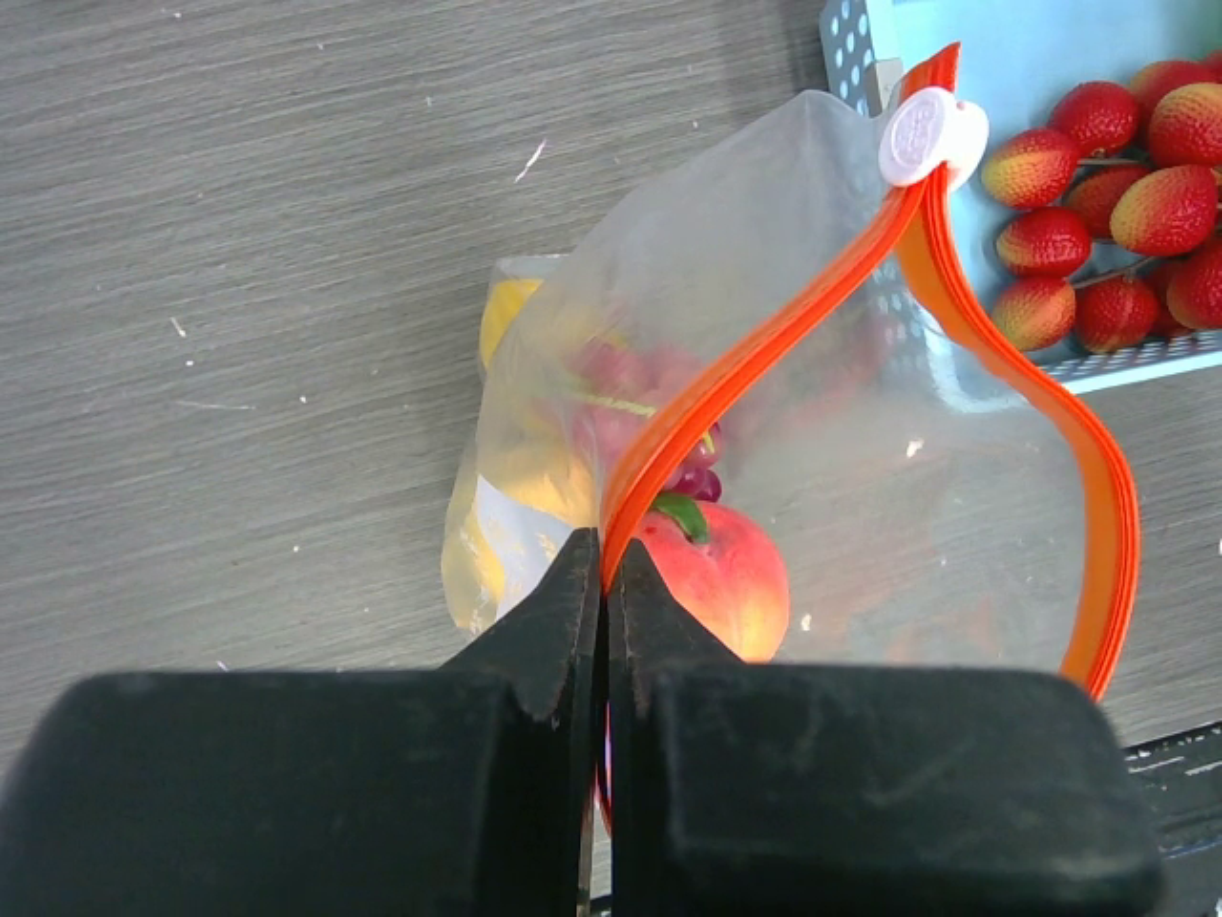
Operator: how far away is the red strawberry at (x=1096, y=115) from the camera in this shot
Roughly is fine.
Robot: 35 centimetres
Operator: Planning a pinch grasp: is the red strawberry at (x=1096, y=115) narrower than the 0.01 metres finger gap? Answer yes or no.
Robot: no
